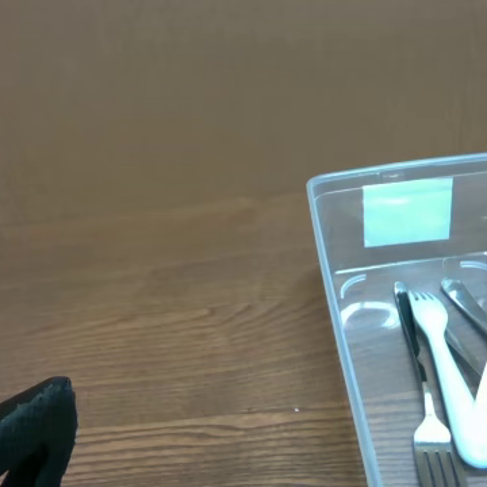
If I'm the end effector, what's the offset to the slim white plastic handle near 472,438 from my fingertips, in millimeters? right: 106, down: 143, forward: 109
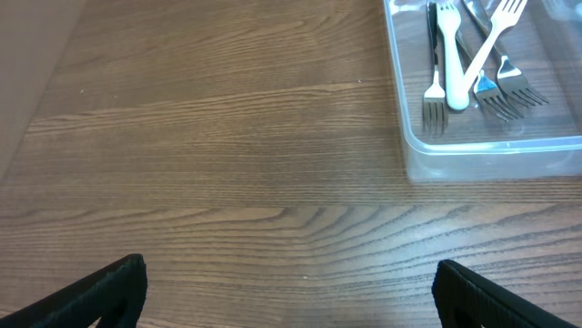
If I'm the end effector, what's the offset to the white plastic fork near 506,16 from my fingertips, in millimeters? right: 253, up: 77, forward: 317
